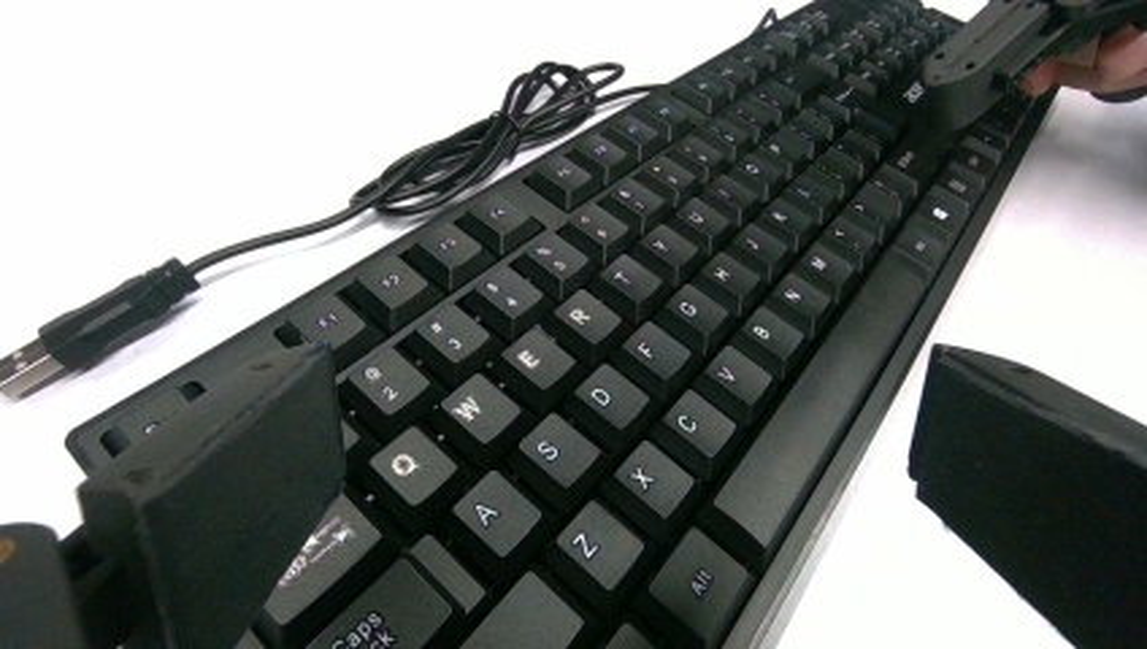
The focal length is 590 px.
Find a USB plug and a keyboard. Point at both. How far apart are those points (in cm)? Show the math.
USB plug: pixel (93, 328), depth ≈ 14.1 cm
Keyboard: pixel (626, 344), depth ≈ 14.8 cm
Difference across the image ≈ 13.0 cm
Depth difference = 14.8 - 14.1 = 0.7 cm
Distance = √(difference across the image² + depth difference²) = √(13.0² + 0.7²) = 13.0 cm
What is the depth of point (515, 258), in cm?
16.4
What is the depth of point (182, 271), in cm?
15.4
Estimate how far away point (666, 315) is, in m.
0.158
